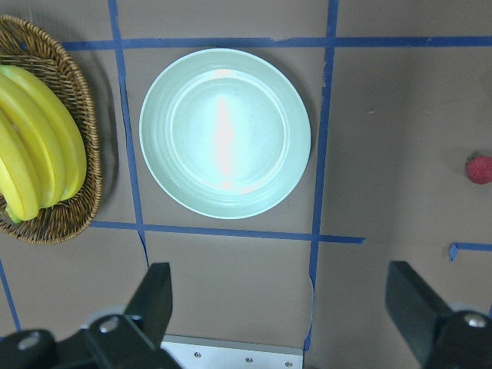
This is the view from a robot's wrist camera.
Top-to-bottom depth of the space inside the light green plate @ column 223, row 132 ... 1.7 cm
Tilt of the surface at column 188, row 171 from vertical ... 75°
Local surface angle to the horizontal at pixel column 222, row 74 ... 15°
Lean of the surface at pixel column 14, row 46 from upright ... 61°
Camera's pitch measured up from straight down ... 23°
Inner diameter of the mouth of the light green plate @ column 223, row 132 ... 18.3 cm
